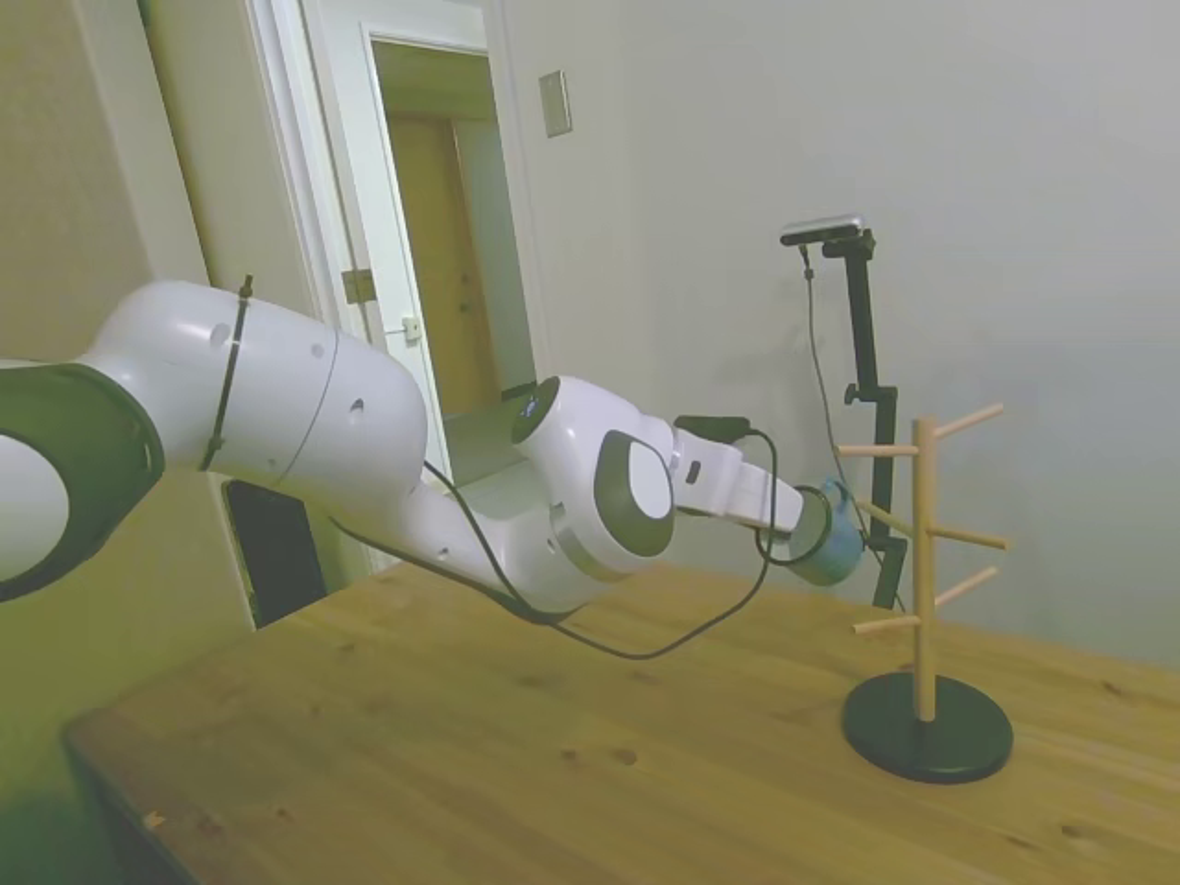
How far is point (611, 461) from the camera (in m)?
0.59
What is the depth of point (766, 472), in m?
0.64
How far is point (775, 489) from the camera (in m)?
0.64
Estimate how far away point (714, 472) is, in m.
0.63
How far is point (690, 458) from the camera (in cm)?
64.8
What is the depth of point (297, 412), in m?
0.46
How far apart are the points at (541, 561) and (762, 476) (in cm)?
20.9
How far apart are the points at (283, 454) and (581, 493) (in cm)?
22.9
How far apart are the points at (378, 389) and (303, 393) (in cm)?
4.8
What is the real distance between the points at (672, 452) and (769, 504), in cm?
9.7
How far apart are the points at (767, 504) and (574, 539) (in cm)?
18.4
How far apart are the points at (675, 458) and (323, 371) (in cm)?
31.4
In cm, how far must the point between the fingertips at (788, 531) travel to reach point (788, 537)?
1.2
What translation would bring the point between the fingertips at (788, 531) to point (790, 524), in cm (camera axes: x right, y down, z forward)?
-3.9, -2.5, -14.5
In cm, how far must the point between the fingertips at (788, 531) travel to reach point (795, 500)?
15.3
